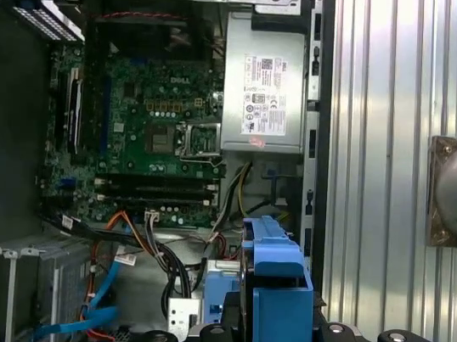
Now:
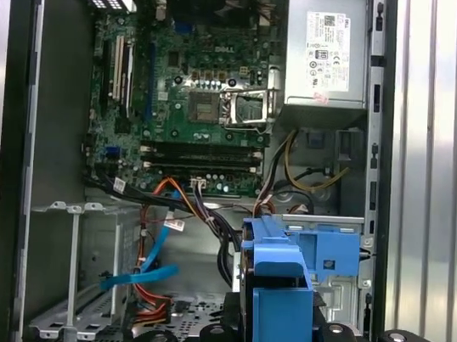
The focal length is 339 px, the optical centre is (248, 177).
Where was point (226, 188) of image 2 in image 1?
[181, 220]
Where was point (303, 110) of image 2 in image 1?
[244, 152]
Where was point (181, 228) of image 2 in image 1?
[132, 263]
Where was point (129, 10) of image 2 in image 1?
[84, 42]
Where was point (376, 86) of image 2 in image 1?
[312, 131]
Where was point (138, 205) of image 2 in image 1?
[87, 241]
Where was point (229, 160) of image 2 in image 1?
[185, 192]
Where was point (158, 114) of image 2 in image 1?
[114, 145]
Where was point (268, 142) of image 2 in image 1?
[225, 172]
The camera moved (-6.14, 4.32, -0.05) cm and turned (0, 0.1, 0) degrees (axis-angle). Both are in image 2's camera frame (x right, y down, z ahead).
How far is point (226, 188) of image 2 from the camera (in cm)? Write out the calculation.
In image 1: (181, 220)
Lens distortion: small
Without the rotation = (181, 220) rotated by (0, -0.1, 0) degrees = (180, 220)
Disparity in x = 180 − 226 = -46 px
Pixels from centre = 180 − 248 = -68 px
Depth = (focal length × move right − pixels from centre × move ahead) ÷ disparity = (339 × (-6.14) − (-68) × (-0.05)) ÷ (-46) = (-2081.46 − 3.4) ÷ (-46) = -2084.86 ÷ (-46) = 45.3 cm
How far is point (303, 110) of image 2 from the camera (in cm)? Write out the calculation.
In image 1: (244, 152)
Lens distortion: small
Without the rotation = (244, 152) rotated by (0, -0.1, 0) degrees = (243, 152)
Disparity in x = 243 − 303 = -60 px
Pixels from centre = 243 − 248 = -5 px
Depth = (focal length × move right − pixels from centre × move ahead) ÷ disparity = (339 × (-6.14) − (-5) × (-0.05)) ÷ (-60) = (-2081.46 − 0.25) ÷ (-60) = -2081.71 ÷ (-60) = 34.7 cm
